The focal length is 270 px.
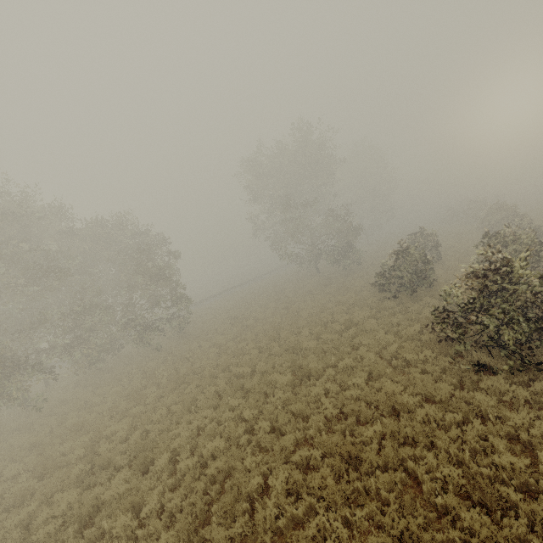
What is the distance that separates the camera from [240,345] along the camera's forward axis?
17609 millimetres

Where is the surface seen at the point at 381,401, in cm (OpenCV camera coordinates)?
(336, 398, 830)

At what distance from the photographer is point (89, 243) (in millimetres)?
20141

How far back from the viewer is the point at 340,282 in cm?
2677

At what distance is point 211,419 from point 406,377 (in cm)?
759

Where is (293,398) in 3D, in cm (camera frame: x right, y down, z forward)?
(78, 459, 982)

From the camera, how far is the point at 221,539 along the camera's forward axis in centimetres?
588

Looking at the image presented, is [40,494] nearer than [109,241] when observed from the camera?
Yes

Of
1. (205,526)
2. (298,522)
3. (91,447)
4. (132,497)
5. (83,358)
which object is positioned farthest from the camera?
(83,358)

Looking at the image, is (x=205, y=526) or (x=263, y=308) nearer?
(x=205, y=526)

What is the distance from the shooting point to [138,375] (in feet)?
58.6

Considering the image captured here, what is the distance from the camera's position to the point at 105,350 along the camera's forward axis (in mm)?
20281

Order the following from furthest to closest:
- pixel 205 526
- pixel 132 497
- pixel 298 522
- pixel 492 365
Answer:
pixel 492 365 > pixel 132 497 > pixel 205 526 > pixel 298 522

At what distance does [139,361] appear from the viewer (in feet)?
70.0

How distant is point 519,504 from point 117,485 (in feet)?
31.7

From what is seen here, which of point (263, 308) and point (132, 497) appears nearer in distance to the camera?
point (132, 497)

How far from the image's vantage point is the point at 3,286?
15.0m

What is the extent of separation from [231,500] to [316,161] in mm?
29612

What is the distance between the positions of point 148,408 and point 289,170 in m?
26.7

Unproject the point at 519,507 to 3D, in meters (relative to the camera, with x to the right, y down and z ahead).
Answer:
(4.36, 4.15, 4.77)

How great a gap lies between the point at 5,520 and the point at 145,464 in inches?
183
